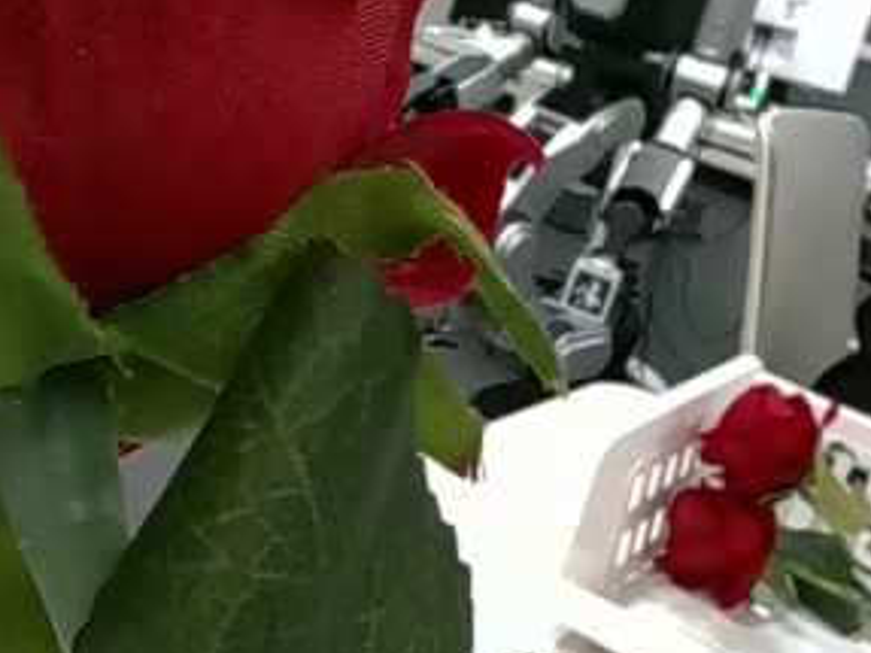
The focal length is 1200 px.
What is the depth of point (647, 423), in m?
0.711
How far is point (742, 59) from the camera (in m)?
2.128
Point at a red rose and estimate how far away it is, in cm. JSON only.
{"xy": [720, 545], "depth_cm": 72.7}
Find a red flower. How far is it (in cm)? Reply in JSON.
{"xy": [760, 444], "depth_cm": 72.3}
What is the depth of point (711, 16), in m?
2.094
